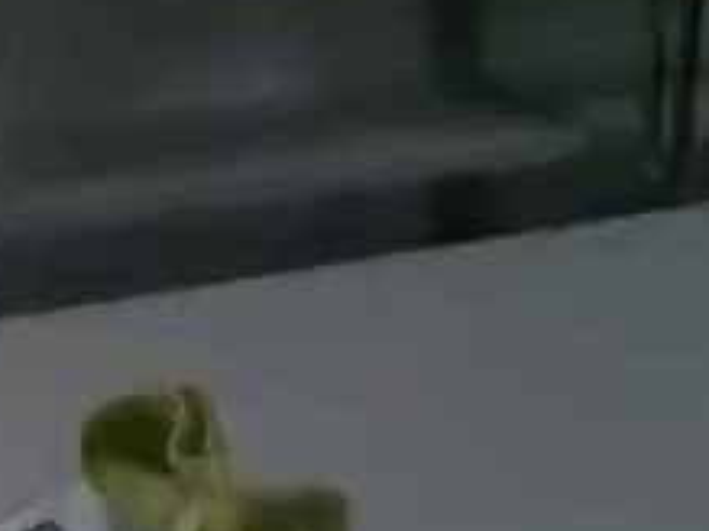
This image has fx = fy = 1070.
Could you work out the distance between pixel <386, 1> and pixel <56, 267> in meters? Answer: 0.64
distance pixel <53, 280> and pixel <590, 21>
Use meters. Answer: 0.93
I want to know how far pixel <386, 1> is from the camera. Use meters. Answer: 1.66
